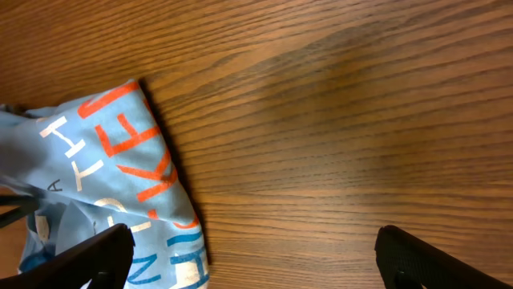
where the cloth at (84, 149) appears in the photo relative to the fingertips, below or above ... Above.
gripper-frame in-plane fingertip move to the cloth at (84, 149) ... Left by 5.8 inches, then down by 1.0 inches.
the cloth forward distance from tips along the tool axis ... 5.0 inches.
